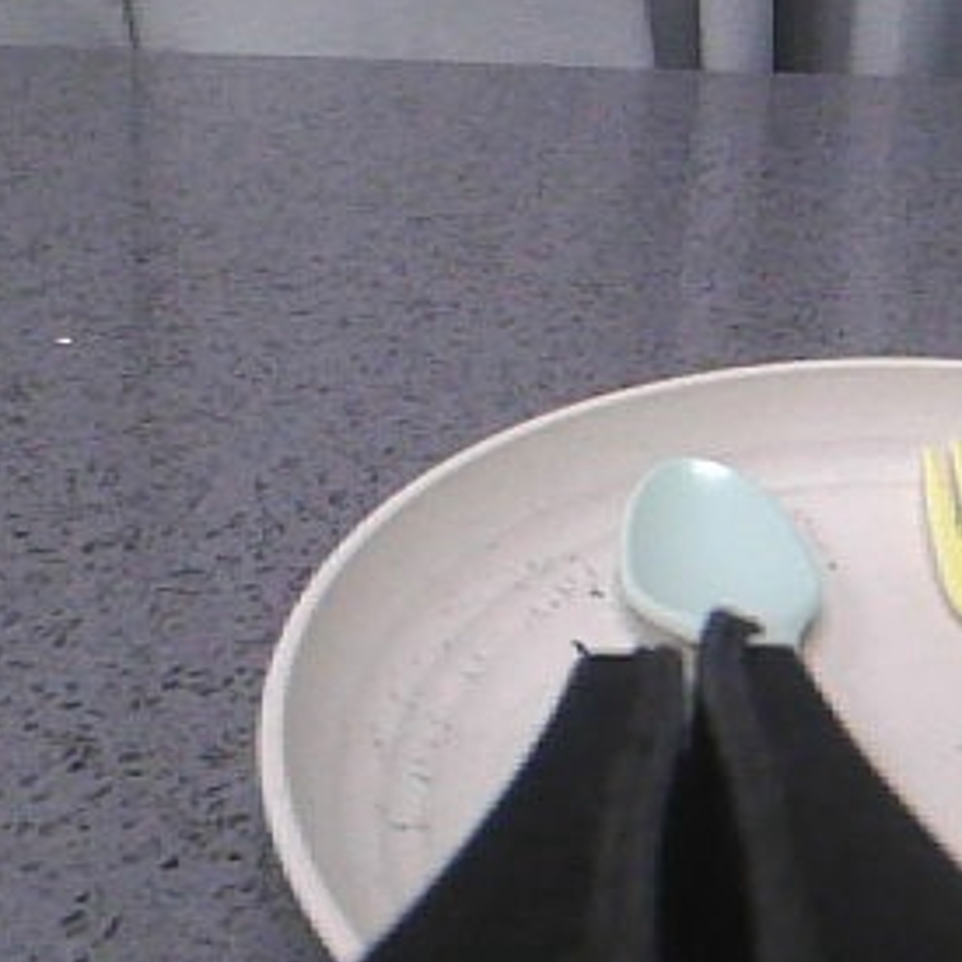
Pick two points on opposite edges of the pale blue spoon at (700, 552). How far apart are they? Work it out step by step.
Real span ≈ 3.4 cm
Edges: (621, 550), (817, 556)
Span in pixels = √((817 - 621)² + (556 - 550)²) = 196 px
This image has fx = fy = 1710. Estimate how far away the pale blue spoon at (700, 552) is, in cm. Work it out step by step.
Distance = focal length · real span / span in pixels = 1710 · 3.4 / 196 = 29.7 cm
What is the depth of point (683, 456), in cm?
31.1
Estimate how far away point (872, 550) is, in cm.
30.8
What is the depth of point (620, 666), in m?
0.114
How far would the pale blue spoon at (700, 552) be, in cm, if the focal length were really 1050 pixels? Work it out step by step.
Distance = focal length · real span / span in pixels = 1050 · 3.4 / 196 = 18.2 cm
